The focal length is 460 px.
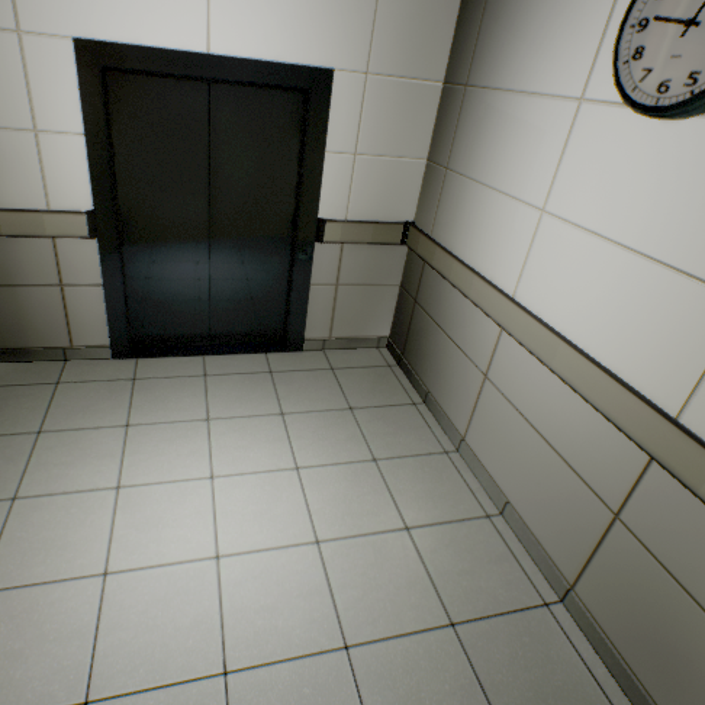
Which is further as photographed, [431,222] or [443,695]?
[431,222]

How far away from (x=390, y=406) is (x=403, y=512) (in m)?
0.93

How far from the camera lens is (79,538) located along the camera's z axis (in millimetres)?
2203

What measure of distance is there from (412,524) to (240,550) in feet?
3.06

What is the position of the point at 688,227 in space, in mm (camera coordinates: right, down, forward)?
(1172, -449, 1716)

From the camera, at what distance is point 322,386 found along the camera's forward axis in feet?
11.7

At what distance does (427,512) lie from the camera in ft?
8.90

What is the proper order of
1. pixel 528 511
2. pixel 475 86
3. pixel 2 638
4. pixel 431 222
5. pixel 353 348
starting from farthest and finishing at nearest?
pixel 353 348 → pixel 431 222 → pixel 475 86 → pixel 528 511 → pixel 2 638

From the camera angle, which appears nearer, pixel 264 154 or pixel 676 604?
pixel 676 604

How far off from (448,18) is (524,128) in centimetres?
111

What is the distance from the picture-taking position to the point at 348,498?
270 cm

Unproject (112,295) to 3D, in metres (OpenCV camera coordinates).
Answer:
(-1.71, -0.41, 3.14)

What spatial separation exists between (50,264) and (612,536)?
11.5ft

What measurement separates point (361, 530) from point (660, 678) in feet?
4.25

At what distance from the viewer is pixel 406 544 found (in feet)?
8.25

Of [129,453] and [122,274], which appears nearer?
[129,453]

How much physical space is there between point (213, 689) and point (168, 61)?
310 cm

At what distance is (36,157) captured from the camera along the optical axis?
2.58 meters

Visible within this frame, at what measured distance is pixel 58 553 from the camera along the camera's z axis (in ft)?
6.98

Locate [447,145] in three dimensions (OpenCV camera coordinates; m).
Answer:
(0.63, -1.40, 3.10)

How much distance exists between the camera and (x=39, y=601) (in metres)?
1.95

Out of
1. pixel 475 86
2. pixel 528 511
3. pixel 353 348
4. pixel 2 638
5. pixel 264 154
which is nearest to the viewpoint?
pixel 2 638

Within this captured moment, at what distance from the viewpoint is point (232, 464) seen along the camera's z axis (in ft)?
9.04
